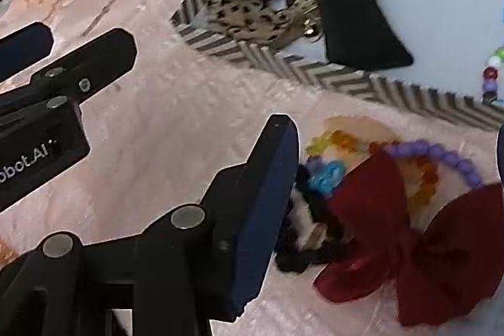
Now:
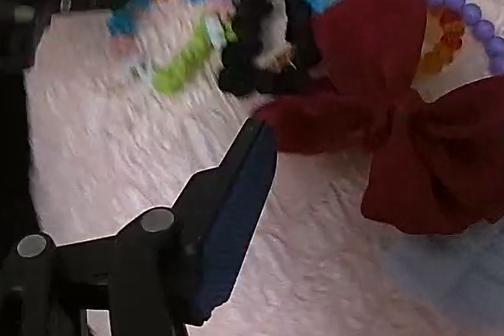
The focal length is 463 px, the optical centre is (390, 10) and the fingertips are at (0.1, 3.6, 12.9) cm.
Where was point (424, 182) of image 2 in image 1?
[436, 288]
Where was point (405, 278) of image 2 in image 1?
out of view
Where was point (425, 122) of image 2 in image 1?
[425, 246]
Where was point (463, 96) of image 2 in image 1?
[449, 212]
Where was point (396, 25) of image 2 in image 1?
[384, 182]
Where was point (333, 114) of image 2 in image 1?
[367, 265]
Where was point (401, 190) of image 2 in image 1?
[423, 299]
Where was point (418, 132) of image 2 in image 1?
[422, 256]
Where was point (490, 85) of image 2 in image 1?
[468, 198]
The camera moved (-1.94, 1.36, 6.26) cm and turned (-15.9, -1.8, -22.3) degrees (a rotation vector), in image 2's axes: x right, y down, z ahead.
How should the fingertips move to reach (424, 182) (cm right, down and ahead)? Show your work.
Same point in image 1: (436, 288)
Lens distortion: too large to triangulate
Estimated depth ≈ 11.9 cm
Right of the camera ≈ 0.9 cm
Down from the camera ≈ 4.6 cm
From the fingertips = (right, down, depth) - fingertips = (0.9, 4.6, 11.9) - (0.1, 3.6, 12.9) = (0.8, 1.0, -1.0) cm
Between the fingers? yes
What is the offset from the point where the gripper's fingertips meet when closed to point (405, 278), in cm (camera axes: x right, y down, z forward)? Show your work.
Same point in image 1: out of view, so can't triangulate
Estimated depth ≈ 11.8 cm
Right of the camera ≈ 0.4 cm
Down from the camera ≈ 7.7 cm
From the fingertips = (right, down, depth) - fingertips = (0.4, 7.7, 11.8) - (0.1, 3.6, 12.9) = (0.3, 4.1, -1.1) cm
Between the fingers? no
